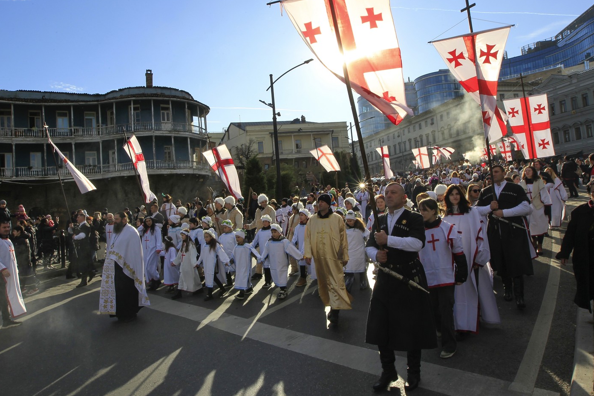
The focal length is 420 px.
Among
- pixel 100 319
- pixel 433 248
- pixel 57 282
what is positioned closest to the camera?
pixel 433 248

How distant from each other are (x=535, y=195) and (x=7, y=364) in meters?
10.4

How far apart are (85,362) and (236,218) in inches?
254

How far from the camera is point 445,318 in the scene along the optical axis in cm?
465

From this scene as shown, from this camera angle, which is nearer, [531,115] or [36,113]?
[531,115]

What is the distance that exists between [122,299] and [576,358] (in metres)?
6.47

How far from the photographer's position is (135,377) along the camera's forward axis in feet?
15.5

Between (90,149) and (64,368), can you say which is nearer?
(64,368)

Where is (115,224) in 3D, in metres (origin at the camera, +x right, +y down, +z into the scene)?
(-3.24, 0.47, 7.52)

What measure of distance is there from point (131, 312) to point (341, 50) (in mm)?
5609

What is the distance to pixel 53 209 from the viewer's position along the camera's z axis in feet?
104

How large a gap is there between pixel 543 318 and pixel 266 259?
517 centimetres

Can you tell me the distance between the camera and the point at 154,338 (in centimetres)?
615

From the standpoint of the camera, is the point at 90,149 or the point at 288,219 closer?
the point at 288,219

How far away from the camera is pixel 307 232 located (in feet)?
21.4

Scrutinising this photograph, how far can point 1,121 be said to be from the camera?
3289 cm

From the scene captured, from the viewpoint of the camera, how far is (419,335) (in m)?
3.86

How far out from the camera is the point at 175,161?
34.6 meters

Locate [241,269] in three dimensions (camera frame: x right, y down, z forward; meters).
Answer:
(-1.11, 1.43, 8.46)

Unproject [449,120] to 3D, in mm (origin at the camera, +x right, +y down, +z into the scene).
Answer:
(28882, -14657, 79855)

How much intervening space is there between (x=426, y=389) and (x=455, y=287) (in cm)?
158

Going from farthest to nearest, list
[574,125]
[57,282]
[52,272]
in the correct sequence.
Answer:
[574,125], [52,272], [57,282]

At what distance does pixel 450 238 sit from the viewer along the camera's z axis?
15.2ft
